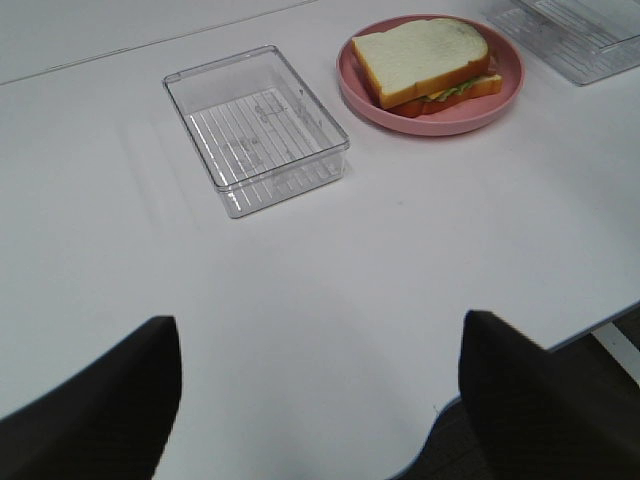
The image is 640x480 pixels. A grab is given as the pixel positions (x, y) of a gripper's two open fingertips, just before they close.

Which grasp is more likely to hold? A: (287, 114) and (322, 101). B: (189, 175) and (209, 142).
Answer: A

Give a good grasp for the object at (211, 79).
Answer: [[176, 168], [222, 149]]

